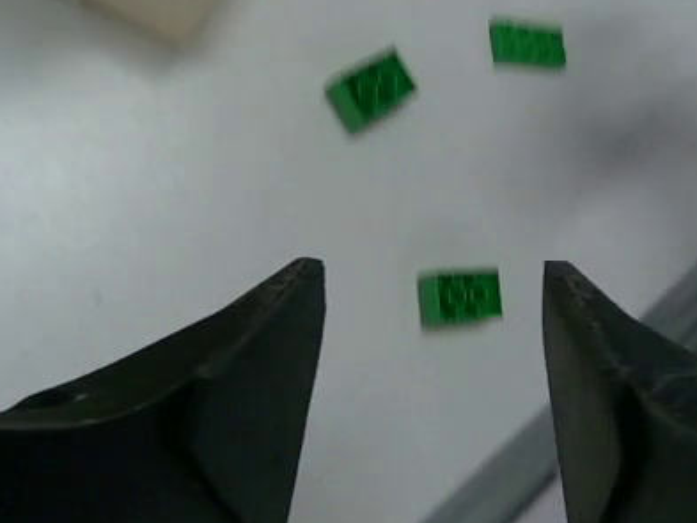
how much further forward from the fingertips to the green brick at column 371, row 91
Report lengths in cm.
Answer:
Approximately 23.3 cm.
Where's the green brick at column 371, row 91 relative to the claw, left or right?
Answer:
Left.
